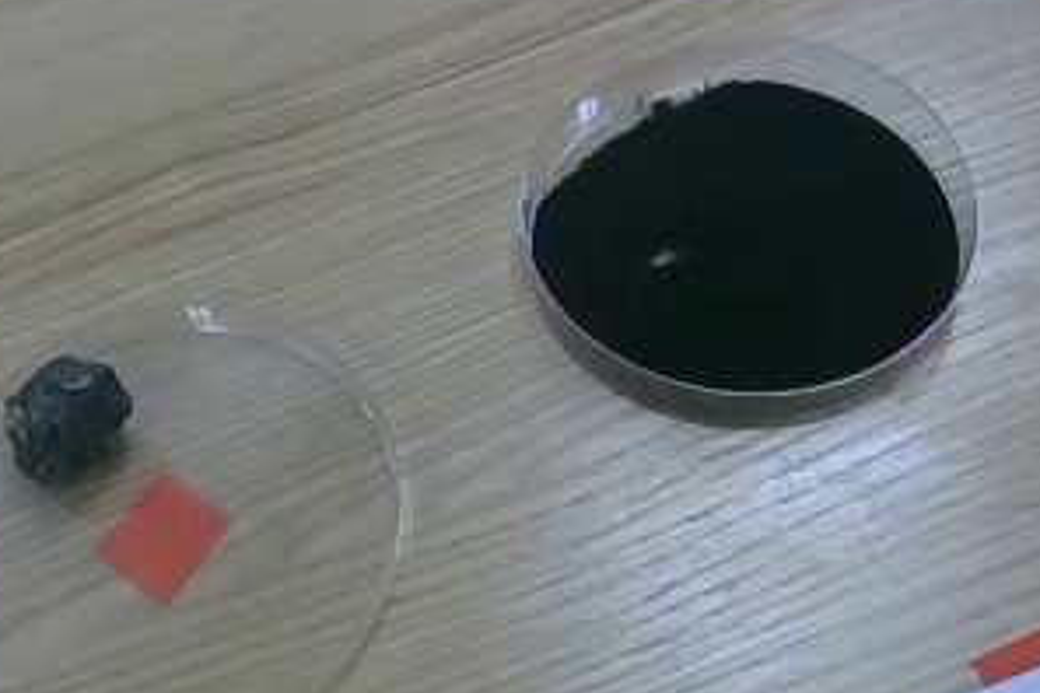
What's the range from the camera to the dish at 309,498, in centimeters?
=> 26.2 cm
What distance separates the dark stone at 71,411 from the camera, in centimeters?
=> 25.8 cm
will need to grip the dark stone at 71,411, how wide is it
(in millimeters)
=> 26 mm
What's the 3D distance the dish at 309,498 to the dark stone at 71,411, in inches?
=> 1.9 in
